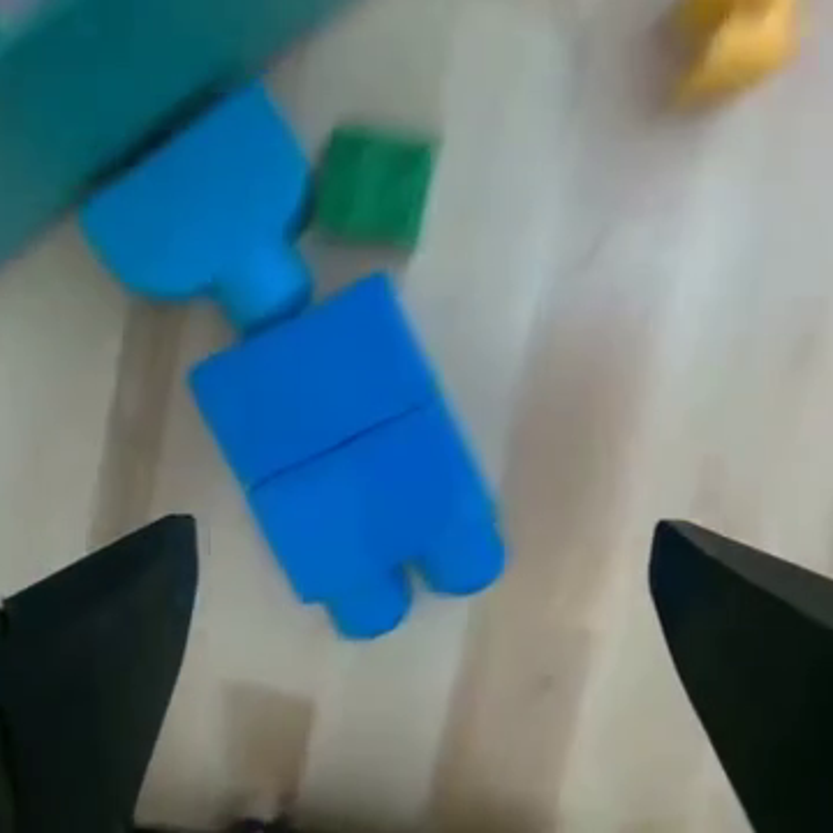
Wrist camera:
Work out how much the end effector should move sideways and vertically to point at the green brick.
a) left 6 millimeters, then down 44 millimeters b) left 6 millimeters, then up 44 millimeters
b)

How far past the fingertips, in the pointing direction, is the green brick?
a) 202 millimeters b) 138 millimeters
b)

